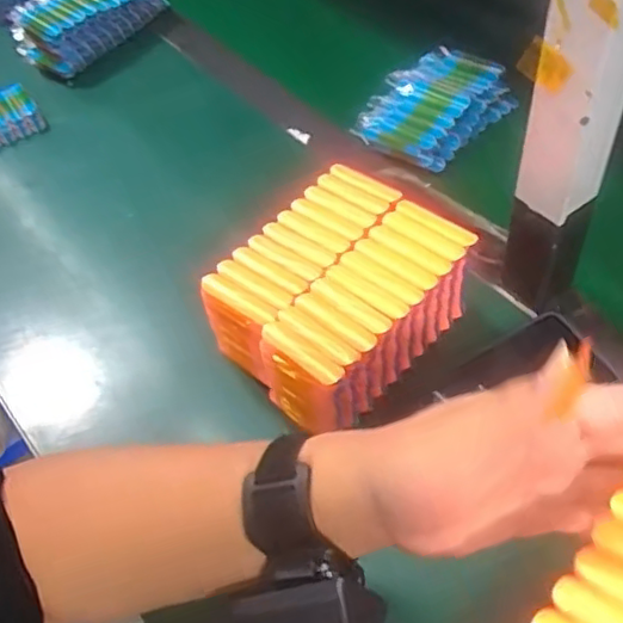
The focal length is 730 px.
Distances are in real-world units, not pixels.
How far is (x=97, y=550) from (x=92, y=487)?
0.111 feet

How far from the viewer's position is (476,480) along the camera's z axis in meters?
0.29

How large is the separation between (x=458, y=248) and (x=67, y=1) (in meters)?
0.57

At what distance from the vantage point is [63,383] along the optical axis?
2.803 ft

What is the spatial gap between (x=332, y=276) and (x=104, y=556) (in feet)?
0.72

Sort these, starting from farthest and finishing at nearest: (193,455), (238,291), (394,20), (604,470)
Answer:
1. (394,20)
2. (238,291)
3. (193,455)
4. (604,470)

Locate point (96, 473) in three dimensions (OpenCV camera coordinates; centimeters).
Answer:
(-11.5, 8.7, 40.0)

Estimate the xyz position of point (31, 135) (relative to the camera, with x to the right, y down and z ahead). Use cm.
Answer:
(-28.8, -18.2, 76.4)

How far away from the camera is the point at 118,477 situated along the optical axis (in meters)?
0.39

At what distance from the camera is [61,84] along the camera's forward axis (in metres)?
0.82

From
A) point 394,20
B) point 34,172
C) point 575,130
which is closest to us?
point 575,130

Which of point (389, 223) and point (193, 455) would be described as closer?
point (193, 455)

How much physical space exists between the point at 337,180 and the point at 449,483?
1.042 ft

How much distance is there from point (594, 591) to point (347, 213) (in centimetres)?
32.6

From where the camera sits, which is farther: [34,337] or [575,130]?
[34,337]

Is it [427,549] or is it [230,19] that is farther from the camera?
[230,19]

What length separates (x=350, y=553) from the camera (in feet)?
1.12

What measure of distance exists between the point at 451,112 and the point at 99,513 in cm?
47.8

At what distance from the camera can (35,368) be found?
33.19 inches

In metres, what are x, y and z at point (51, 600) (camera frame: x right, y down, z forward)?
(-0.141, 0.157, 0.408)

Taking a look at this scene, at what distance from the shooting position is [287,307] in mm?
477

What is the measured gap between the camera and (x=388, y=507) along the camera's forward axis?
30.4cm

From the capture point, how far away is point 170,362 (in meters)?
0.88
